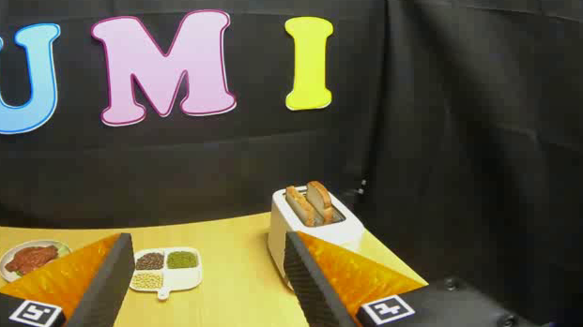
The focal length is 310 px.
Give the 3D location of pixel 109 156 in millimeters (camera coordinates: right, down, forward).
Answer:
(-454, -10, 680)

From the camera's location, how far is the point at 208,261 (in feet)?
2.148

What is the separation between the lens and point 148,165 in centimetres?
73.2

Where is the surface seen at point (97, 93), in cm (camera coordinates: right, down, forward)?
(-45.8, -18.5, 60.8)

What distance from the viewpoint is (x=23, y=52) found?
480 millimetres

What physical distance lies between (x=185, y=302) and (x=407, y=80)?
93.5cm

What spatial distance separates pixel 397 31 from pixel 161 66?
0.771 m

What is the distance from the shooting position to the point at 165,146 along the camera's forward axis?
73.3 centimetres

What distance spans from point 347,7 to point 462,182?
2.285ft

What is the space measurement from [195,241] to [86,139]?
0.410 m

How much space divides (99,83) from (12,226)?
0.596 metres

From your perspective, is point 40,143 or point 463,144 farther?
point 463,144

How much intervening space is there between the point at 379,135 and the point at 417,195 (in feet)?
0.898

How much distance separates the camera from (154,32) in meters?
0.609

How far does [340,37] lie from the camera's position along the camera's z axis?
834mm

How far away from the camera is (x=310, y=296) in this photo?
0.112 metres

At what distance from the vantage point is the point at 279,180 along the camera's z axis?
2.997 feet

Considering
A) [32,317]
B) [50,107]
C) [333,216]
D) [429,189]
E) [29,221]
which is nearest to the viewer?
[32,317]

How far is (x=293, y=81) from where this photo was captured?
32.27 inches

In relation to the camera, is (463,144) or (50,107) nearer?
(50,107)

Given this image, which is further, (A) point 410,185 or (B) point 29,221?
(A) point 410,185

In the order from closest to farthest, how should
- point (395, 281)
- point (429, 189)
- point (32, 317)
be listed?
point (32, 317) → point (395, 281) → point (429, 189)

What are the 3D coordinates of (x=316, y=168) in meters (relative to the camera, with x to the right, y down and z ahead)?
(0.080, 0.018, 0.957)
